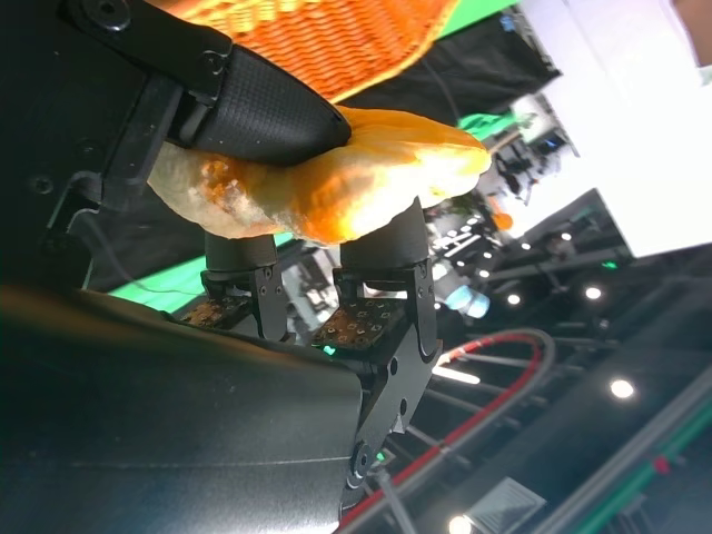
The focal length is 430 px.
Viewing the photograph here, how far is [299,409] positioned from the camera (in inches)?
2.65

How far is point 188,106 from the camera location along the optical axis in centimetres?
7.1

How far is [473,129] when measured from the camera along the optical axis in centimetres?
100.7

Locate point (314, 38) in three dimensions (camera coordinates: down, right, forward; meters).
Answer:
(-0.205, -0.044, 0.385)

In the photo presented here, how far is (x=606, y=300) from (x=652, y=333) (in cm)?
83.0

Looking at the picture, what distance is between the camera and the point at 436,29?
41.1 cm

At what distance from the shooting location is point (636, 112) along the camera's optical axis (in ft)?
6.17

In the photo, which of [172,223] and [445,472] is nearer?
[172,223]

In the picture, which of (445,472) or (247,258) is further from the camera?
(445,472)

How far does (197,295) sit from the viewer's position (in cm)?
105.6

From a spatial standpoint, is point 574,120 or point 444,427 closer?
point 574,120

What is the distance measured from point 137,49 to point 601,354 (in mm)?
4343

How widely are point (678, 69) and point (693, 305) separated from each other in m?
2.65

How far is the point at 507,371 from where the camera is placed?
15.277ft

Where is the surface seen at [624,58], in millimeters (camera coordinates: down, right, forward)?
(-881, 1106, 1804)

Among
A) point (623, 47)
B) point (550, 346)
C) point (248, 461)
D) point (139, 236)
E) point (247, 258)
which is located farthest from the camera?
point (550, 346)

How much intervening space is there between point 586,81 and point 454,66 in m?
1.43

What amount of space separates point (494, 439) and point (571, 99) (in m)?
3.06

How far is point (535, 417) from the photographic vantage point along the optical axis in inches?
145.83

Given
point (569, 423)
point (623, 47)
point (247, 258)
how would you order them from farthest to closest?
point (569, 423), point (623, 47), point (247, 258)

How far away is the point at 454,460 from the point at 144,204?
3846 millimetres

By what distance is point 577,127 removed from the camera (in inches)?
86.48

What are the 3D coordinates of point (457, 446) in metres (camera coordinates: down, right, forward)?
(1.628, 0.851, 3.869)
